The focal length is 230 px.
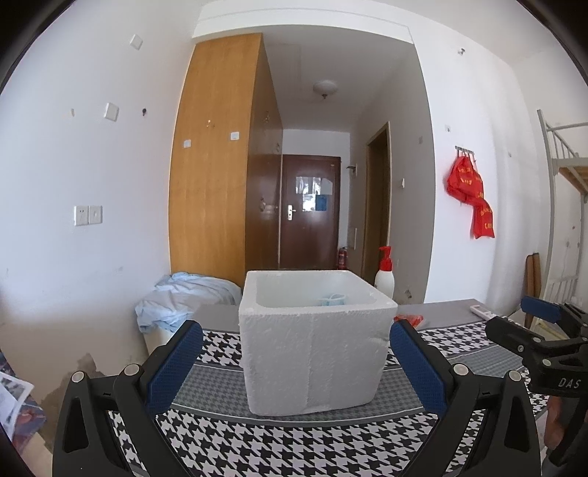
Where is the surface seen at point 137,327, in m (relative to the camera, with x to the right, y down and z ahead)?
(-0.943, 0.433, 1.062)

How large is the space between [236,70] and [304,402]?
1885 millimetres

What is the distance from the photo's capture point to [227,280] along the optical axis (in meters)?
1.512

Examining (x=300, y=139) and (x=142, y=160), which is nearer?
(x=142, y=160)

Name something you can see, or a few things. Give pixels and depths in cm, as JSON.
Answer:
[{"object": "houndstooth-patterned cloth", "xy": [279, 448], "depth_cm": 19.4}, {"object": "white foam box", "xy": [316, 341], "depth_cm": 22.4}]

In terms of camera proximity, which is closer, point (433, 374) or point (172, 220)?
point (433, 374)

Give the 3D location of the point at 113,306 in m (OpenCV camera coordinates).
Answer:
(-0.943, 0.262, 0.864)

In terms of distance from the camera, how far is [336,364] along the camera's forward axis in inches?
9.12

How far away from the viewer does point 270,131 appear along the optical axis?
2.213 meters

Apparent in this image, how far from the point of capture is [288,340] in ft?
0.727

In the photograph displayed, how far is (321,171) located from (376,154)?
132.0 cm

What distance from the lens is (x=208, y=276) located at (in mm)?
1486

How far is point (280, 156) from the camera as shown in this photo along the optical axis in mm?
3424

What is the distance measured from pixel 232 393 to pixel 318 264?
379.4 centimetres

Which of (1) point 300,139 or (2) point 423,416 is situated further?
(1) point 300,139

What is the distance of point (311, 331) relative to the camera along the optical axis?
22.2 centimetres

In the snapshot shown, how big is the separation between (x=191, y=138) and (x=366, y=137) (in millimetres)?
2335

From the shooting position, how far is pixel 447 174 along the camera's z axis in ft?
4.081
